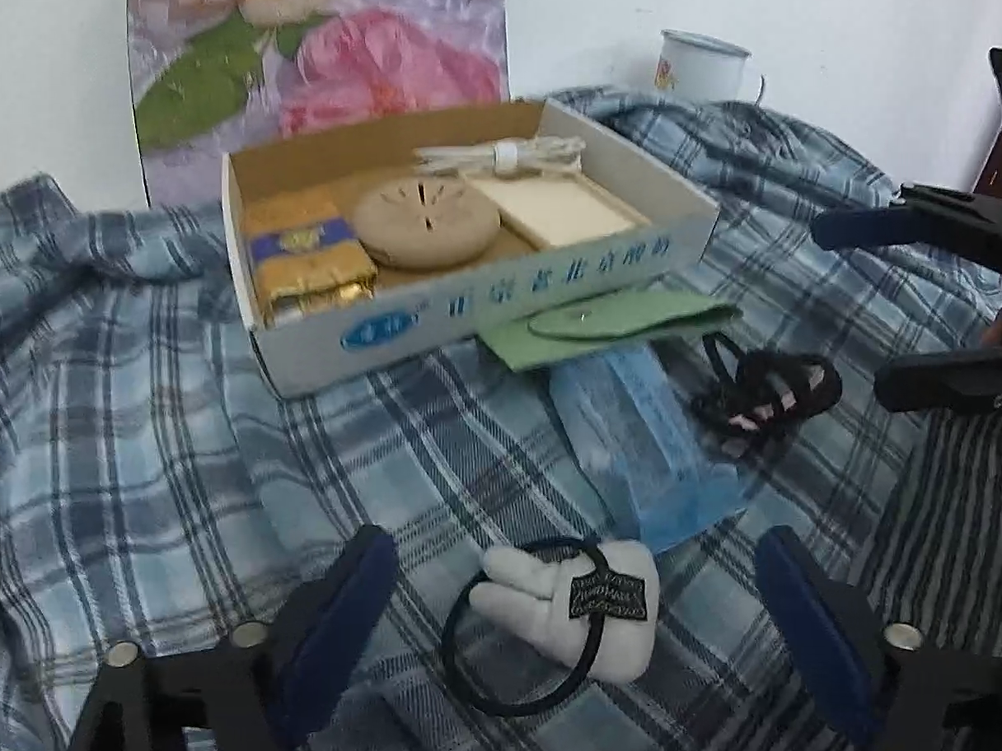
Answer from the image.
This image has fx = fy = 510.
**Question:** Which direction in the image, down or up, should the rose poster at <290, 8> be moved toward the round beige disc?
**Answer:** down

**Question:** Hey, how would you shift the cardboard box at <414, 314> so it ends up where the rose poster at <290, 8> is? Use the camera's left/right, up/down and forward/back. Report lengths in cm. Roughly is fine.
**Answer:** left by 14 centimetres / up by 24 centimetres / forward by 5 centimetres

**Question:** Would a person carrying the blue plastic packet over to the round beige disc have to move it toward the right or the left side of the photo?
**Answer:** left

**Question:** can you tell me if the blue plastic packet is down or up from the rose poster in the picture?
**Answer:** down

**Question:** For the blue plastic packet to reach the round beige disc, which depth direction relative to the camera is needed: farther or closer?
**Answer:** farther

